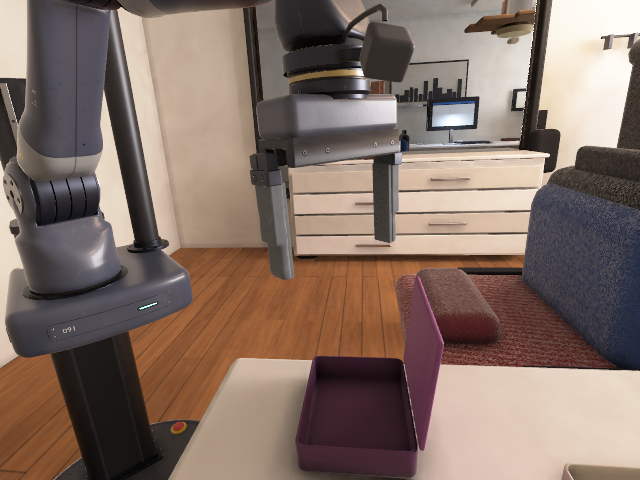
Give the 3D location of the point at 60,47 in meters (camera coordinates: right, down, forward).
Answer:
(-0.324, -0.240, 0.449)

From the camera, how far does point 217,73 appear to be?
127.15 inches

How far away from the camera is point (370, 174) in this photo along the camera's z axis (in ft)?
9.51

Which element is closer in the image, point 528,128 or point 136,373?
point 136,373

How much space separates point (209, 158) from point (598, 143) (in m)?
3.45

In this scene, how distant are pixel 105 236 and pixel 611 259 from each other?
1.01m

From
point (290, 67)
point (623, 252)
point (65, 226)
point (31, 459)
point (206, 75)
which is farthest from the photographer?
point (206, 75)

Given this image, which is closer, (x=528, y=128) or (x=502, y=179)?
(x=502, y=179)

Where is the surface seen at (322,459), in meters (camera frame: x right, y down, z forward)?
(0.003, 0.234, 0.384)

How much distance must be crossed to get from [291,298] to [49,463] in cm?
150.9

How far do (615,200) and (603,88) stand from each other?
2.92m

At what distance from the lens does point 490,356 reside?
0.81m

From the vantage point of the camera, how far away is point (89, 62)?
48.4cm

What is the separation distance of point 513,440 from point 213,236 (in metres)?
3.56

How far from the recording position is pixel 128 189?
0.78 m

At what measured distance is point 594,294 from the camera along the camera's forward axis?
0.82 meters

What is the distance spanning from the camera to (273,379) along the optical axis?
0.54m

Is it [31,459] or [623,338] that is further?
[31,459]

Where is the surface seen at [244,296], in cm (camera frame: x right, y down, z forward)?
(-54.7, 40.9, 260.6)

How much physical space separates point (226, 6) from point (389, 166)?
19.7cm

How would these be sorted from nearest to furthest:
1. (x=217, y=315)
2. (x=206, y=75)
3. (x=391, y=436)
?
1. (x=391, y=436)
2. (x=217, y=315)
3. (x=206, y=75)

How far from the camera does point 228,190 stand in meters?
3.55

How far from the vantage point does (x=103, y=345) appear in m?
0.88
